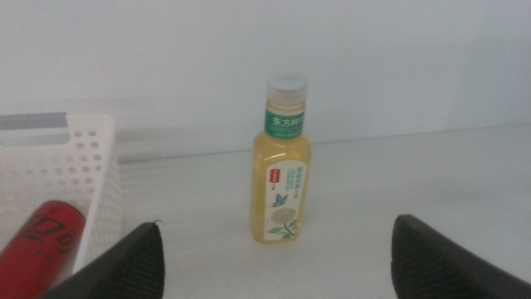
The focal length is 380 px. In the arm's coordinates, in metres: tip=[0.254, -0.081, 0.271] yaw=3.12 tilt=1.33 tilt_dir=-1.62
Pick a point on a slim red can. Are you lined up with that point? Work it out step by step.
Slim red can: pixel (36, 253)
Going straight down, the gripper lands: below the image
Gap right in the image: about -0.197 m
Gap up in the image: about 0.153 m
Image right, in the arm's axes = (cos(yaw), sin(yaw)) = (cos(3.12), sin(3.12)) = (-1.000, 0.022)
Image up, in the arm's axes = (-sin(yaw), cos(yaw)) = (-0.022, -1.000)
Move = gap right * image right + gap up * image up = -0.197 * (-1.000, 0.022) + 0.153 * (-0.022, -1.000) = (0.194, -0.157) m
Goal = tip + move = (0.254, -0.081) + (0.194, -0.157) = (0.448, -0.238) m
Length of the move = sqrt(0.194^2 + (-0.157)^2) = 0.250 m
Lined up (within 0.02 m)? 0.250 >= 0.02, so no
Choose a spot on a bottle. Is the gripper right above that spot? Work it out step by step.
Bottle: pixel (283, 146)
Going straight down, the gripper lands: below the image
Gap right in the image: about 0.027 m
Gap up in the image: about 0.238 m
Image right, in the arm's axes = (cos(yaw), sin(yaw)) = (cos(3.12), sin(3.12)) = (-1.000, 0.022)
Image up, in the arm's axes = (-sin(yaw), cos(yaw)) = (-0.022, -1.000)
Move = gap right * image right + gap up * image up = 0.027 * (-1.000, 0.022) + 0.238 * (-0.022, -1.000) = (-0.032, -0.237) m
Goal = tip + move = (0.254, -0.081) + (-0.032, -0.237) = (0.222, -0.318) m
Length of the move = sqrt((-0.032)^2 + (-0.237)^2) = 0.239 m
Lined up (within 0.02 m)? 0.239 >= 0.02, so no
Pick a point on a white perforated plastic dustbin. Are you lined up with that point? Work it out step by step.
White perforated plastic dustbin: pixel (65, 171)
Going straight down, the gripper lands: below the image
Gap right in the image: about -0.216 m
Gap up in the image: about 0.262 m
Image right, in the arm's axes = (cos(yaw), sin(yaw)) = (cos(3.12), sin(3.12)) = (-1.000, 0.022)
Image up, in the arm's axes = (-sin(yaw), cos(yaw)) = (-0.022, -1.000)
Move = gap right * image right + gap up * image up = -0.216 * (-1.000, 0.022) + 0.262 * (-0.022, -1.000) = (0.210, -0.267) m
Goal = tip + move = (0.254, -0.081) + (0.210, -0.267) = (0.464, -0.348) m
Length of the move = sqrt(0.210^2 + (-0.267)^2) = 0.340 m
Lined up (within 0.02 m)? 0.340 >= 0.02, so no
